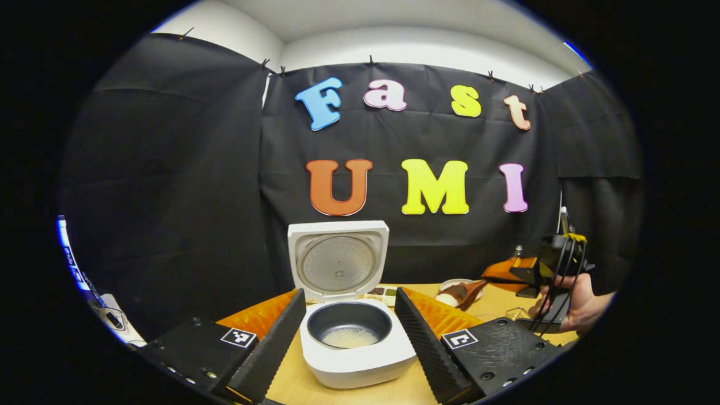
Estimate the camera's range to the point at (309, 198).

About 91.1 centimetres

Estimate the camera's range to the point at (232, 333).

About 5.8 centimetres

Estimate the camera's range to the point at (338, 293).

About 47.6 centimetres

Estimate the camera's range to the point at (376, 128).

About 89.2 centimetres

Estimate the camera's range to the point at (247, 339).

About 5.6 centimetres

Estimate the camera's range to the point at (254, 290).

About 78.6 centimetres

